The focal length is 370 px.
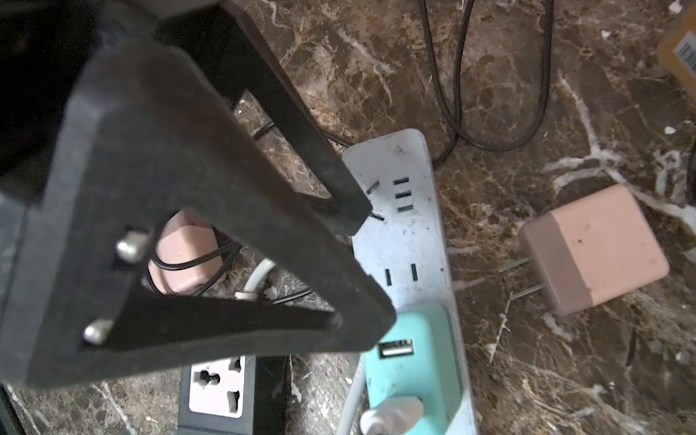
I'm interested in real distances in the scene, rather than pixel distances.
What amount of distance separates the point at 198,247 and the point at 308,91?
113mm

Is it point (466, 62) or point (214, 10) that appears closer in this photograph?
point (214, 10)

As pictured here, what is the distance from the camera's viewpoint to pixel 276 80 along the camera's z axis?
0.13m

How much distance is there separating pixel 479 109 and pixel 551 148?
0.04 meters

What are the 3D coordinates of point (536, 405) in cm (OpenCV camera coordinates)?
(9.1, 8.5, 16.9)

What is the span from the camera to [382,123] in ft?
0.73

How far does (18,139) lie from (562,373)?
204 mm

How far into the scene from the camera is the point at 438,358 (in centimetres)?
12.3

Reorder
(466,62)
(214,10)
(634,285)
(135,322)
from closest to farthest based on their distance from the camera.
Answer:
(135,322) → (214,10) → (634,285) → (466,62)

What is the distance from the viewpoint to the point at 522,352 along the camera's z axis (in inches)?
6.91

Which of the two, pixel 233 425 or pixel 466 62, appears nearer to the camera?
pixel 233 425

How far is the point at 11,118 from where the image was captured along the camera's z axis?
0.209 ft

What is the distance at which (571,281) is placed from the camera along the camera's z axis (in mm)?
151

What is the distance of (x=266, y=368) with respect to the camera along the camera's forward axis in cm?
20.0

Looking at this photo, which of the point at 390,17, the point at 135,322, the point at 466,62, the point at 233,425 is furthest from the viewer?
the point at 390,17

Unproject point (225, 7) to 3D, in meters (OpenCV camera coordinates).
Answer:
(-0.036, -0.058, 0.119)

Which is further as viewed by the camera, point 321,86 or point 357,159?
point 321,86

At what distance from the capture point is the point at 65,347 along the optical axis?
69mm

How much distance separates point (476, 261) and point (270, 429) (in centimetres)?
14.0

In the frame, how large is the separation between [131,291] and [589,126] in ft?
0.67

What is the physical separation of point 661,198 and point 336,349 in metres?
0.17

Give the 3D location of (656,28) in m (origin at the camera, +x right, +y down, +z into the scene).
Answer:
(0.151, -0.085, 0.180)

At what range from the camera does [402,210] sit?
0.584ft
